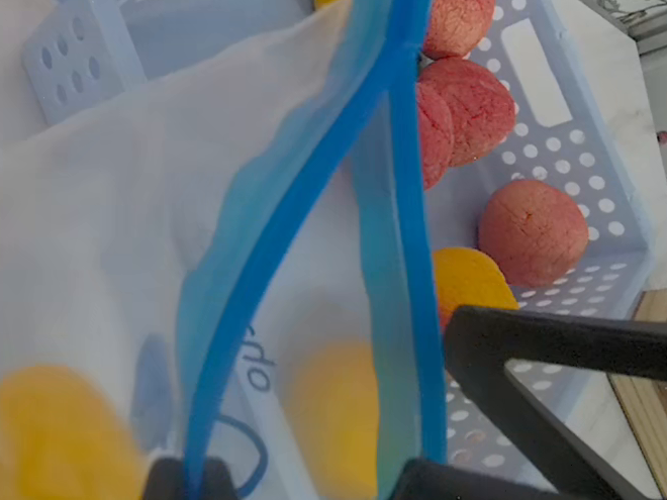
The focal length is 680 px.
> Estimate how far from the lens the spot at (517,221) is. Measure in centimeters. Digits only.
45.2
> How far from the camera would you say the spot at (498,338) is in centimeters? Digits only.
16.9
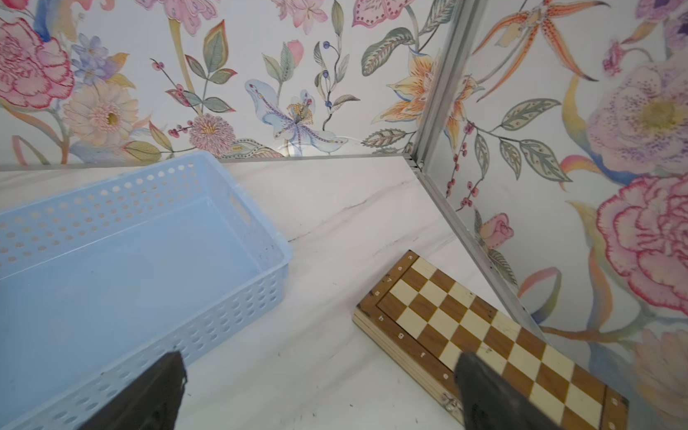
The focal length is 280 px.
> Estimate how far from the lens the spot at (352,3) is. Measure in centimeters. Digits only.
47.8
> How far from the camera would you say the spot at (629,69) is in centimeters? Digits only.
32.4
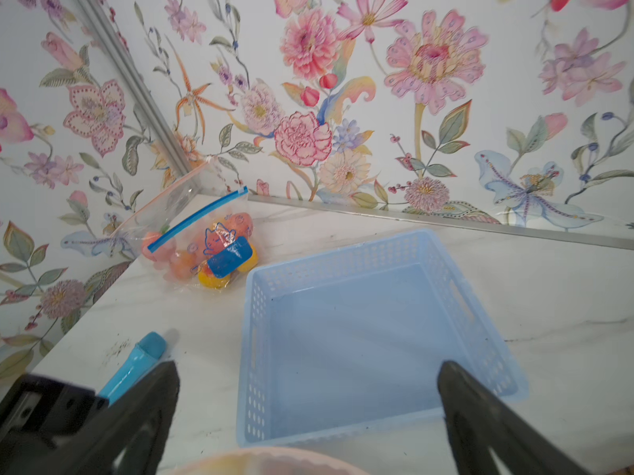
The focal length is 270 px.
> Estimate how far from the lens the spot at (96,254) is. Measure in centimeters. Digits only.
67.7
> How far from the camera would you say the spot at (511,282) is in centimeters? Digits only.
47.1
